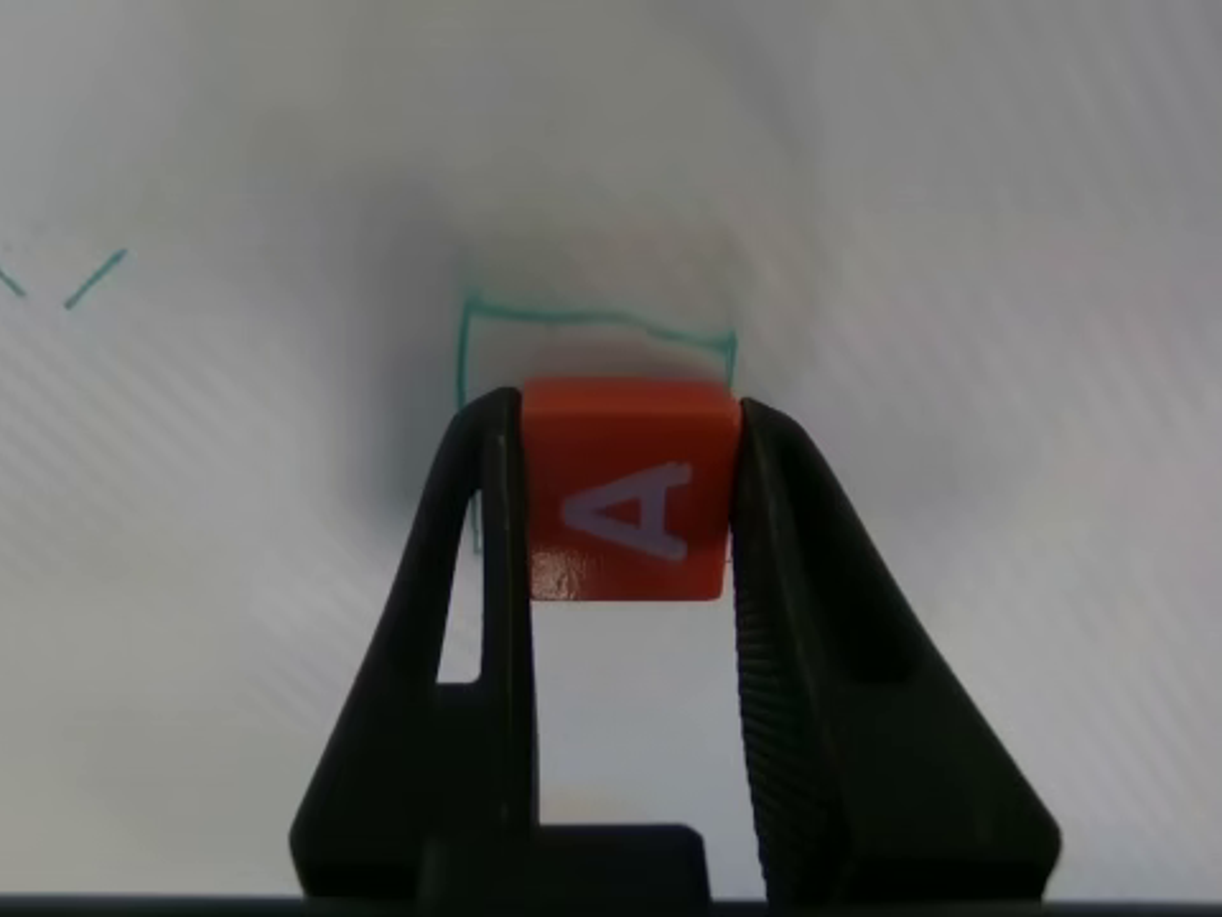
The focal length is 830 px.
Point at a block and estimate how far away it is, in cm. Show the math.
Position in the image: (627, 497)
Endpoints: (630, 378), (630, 599)
Span in the image = 599 - 378 = 221 px
True span ≈ 3.2 cm
Distance from the camera = focal length · true span / span in the image = 830 · 3.2 / 221 = 12.0 cm
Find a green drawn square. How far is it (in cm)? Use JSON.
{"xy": [604, 317], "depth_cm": 12.0}
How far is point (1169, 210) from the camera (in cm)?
11.5
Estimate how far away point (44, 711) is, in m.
0.15
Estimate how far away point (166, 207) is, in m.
0.11
